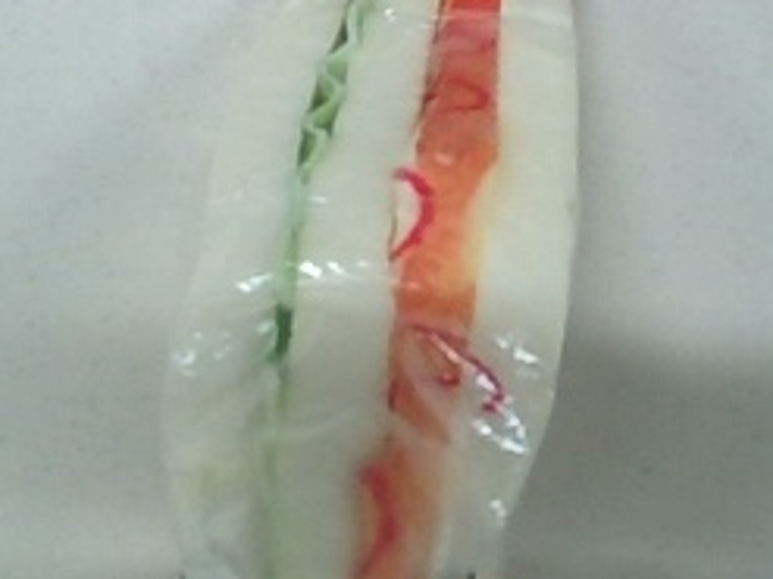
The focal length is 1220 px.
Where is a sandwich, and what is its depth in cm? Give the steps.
Position in the image: (383, 364)
Endpoints: (164, 392), (533, 460)
Span in the image = √((533 - 164)² + (460 - 392)²) = 375 px
True span ≈ 4.4 cm
Depth = focal length × true span / span in the image = 1220 × 4.4 / 375 = 14.3 cm
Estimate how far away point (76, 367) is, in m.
0.209
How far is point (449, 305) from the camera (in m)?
0.146
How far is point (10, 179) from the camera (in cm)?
20.8
